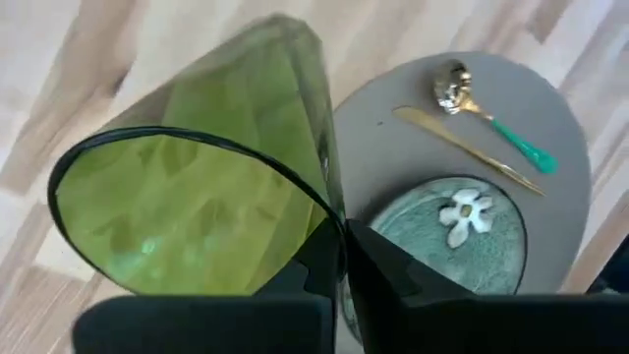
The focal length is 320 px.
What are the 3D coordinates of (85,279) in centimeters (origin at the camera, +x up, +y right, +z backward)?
(-8.3, -19.2, -26.2)

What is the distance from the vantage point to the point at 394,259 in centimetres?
7.4

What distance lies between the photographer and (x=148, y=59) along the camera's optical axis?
235 mm

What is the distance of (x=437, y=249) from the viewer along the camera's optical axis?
1.098 feet

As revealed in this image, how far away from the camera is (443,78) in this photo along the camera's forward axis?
0.961 ft

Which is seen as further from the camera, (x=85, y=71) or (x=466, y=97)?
(x=466, y=97)

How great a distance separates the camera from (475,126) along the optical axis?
1.053 ft

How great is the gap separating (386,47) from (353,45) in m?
0.031

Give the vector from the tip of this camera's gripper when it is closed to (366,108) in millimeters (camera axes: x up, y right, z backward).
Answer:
(84, 34, -177)

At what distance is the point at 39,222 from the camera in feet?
0.796

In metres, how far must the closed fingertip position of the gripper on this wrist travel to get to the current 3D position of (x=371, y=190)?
0.203

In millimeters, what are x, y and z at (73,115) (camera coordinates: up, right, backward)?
(48, -179, -231)

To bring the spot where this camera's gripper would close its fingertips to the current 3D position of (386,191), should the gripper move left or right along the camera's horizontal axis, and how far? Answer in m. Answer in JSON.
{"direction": "right", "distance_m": 0.059}

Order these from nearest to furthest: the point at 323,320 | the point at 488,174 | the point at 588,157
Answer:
the point at 323,320 → the point at 488,174 → the point at 588,157

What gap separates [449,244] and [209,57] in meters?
0.291

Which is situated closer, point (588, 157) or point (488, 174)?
point (488, 174)

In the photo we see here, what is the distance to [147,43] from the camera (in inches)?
9.15

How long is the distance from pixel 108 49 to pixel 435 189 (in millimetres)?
293

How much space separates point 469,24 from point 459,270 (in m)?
0.252

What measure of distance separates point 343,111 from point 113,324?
26.3 centimetres

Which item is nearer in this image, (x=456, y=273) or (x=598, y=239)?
(x=456, y=273)

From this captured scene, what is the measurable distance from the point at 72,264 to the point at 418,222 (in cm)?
30.8

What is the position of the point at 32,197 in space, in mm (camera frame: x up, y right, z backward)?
(-13, -214, -237)

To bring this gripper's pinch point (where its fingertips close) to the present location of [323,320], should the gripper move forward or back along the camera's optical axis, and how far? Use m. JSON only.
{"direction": "back", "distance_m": 0.076}

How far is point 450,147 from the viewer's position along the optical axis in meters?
0.319

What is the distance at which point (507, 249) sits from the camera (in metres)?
0.348

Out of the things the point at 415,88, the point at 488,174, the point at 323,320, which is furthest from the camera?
the point at 488,174
